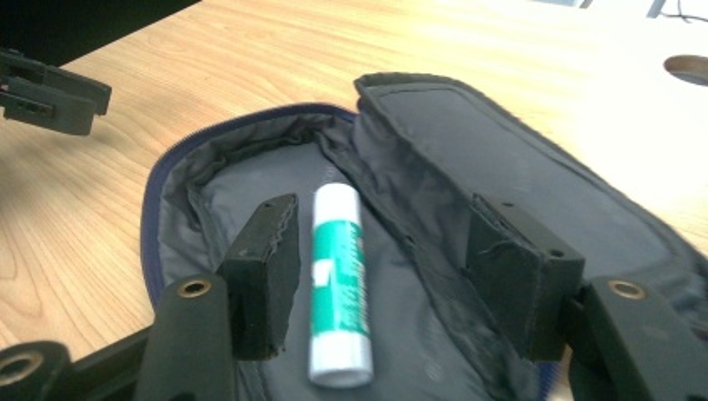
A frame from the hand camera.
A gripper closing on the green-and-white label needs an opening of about 0.9 inches.
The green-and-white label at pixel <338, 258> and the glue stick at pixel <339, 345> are 1.6 inches apart.
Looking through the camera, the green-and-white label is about 6.6 inches away.
